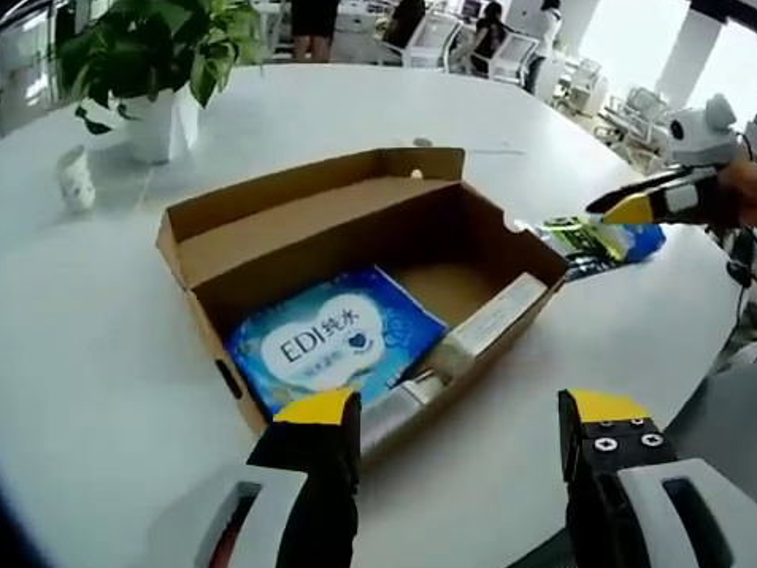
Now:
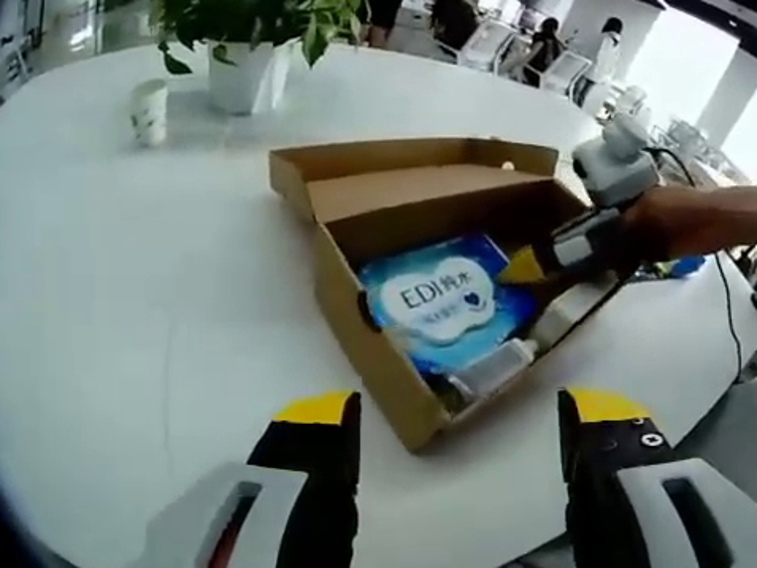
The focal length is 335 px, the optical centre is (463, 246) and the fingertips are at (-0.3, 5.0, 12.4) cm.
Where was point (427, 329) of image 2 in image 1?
[308, 382]
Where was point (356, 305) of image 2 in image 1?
[220, 372]
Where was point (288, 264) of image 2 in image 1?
[187, 323]
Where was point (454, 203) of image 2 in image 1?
[343, 233]
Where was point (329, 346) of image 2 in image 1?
[225, 404]
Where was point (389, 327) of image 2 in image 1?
[269, 386]
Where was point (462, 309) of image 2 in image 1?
[345, 354]
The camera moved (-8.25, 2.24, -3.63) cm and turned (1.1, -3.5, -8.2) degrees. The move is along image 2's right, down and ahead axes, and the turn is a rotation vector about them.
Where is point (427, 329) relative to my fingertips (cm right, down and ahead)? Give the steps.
Match in image 1: (308, 382)
Lens distortion: too large to triangulate
Depth ≈ 25.8 cm
Right of the camera ≈ -2.8 cm
Down from the camera ≈ 6.6 cm
Offset = (right, down, depth) - fingertips = (-2.8, 6.6, 25.8) - (-0.3, 5.0, 12.4) = (-2.5, 1.6, 13.4) cm
If I closed now, would that point be between the fingertips? no
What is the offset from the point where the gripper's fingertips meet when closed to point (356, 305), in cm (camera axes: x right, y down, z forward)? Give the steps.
Match in image 1: (220, 372)
Lens distortion: too large to triangulate
Depth ≈ 20.3 cm
Right of the camera ≈ -6.8 cm
Down from the camera ≈ 3.8 cm
Offset = (right, down, depth) - fingertips = (-6.8, 3.8, 20.3) - (-0.3, 5.0, 12.4) = (-6.5, -1.2, 7.9) cm
If I closed now, would that point be between the fingertips? no
